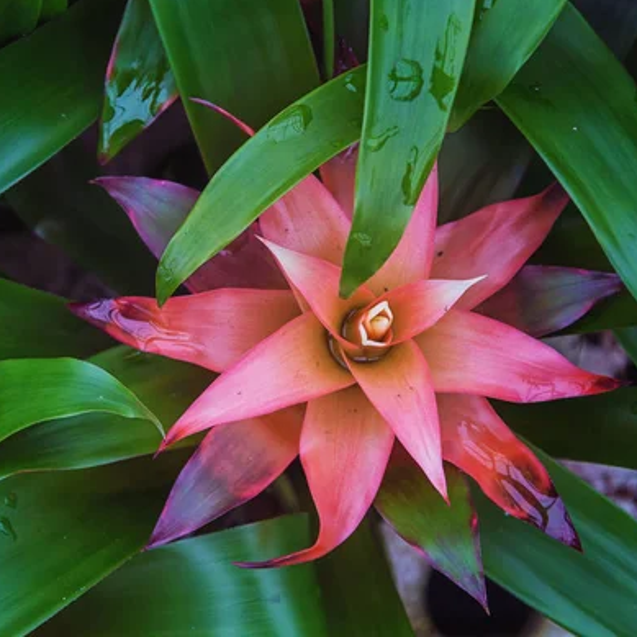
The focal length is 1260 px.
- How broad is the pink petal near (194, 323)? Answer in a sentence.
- It's about 0.9 inches across.
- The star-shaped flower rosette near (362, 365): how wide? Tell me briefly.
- roughly 7.2 inches
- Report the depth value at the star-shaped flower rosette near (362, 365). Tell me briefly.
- 16.7 inches.
